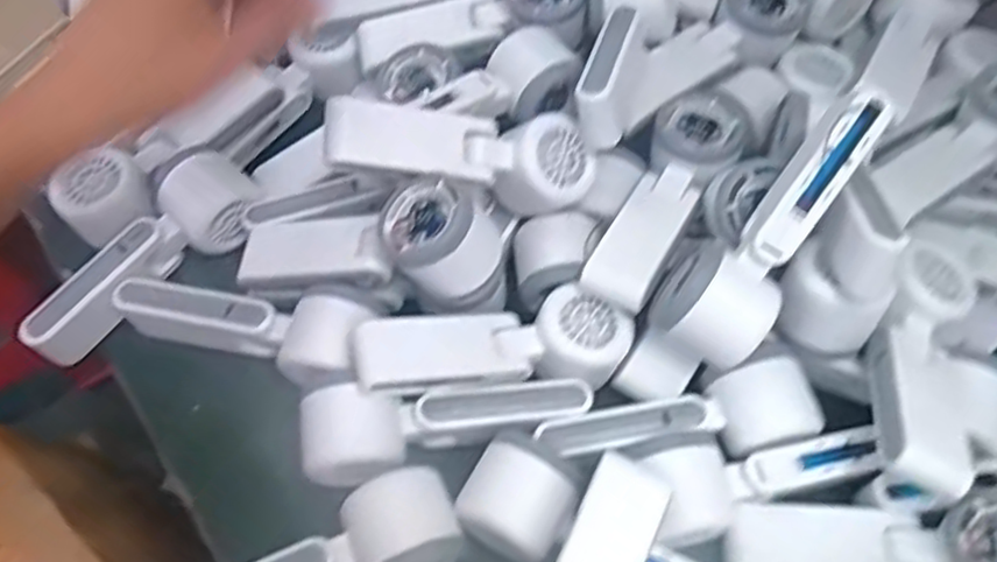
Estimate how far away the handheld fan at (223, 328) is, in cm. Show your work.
Opposite edges: (117, 289), (312, 331)
Actual span ≈ 12.3 cm
Span in the image = √((312 - 117)² + (331 - 289)²) = 199 px
Focal length ≈ 770 px
Distance from the camera = focal length · actual span / span in the image = 770 · 12.3 / 199 = 47.6 cm
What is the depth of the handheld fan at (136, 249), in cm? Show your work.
Opposite edges: (18, 340), (247, 176)
Actual span ≈ 18.4 cm
Span in the image = √((247 - 18)² + (340 - 176)²) = 282 px
Distance from the camera = focal length · actual span / span in the image = 770 · 18.4 / 282 = 50.2 cm
